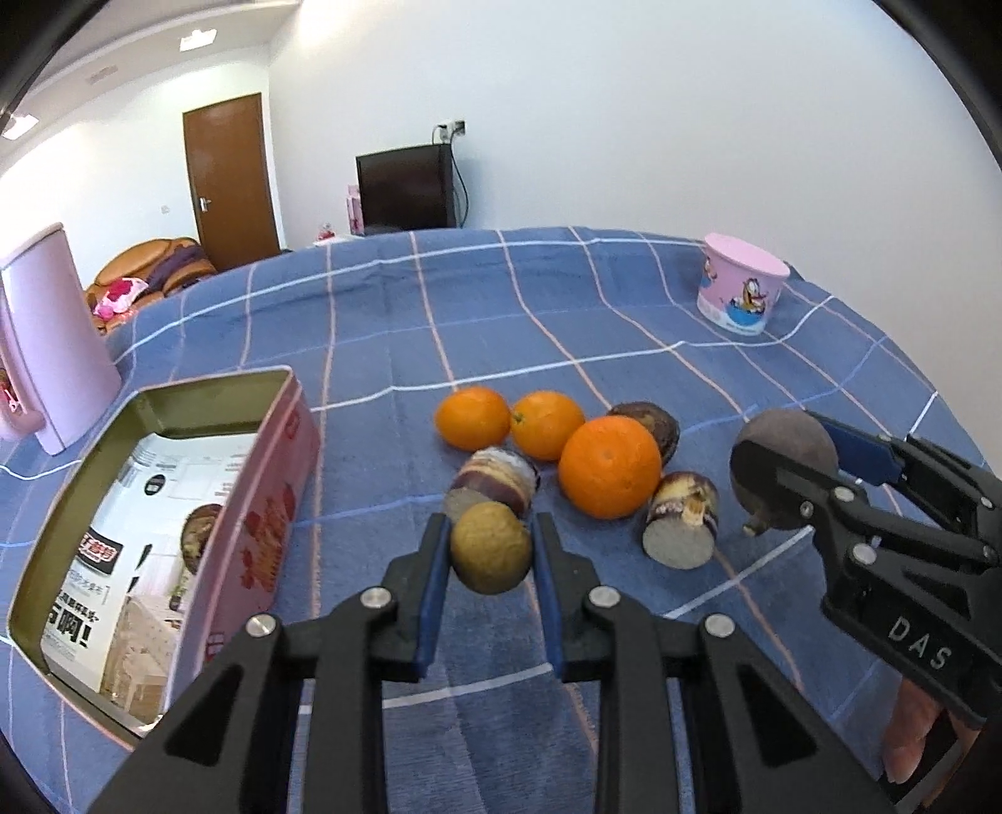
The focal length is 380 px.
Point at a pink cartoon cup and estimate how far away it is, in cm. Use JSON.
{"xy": [743, 281], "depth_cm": 29.8}
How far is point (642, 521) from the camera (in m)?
0.168
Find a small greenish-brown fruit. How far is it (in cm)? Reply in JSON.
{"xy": [488, 543], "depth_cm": 10.4}
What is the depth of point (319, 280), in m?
0.327
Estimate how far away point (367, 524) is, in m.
0.168
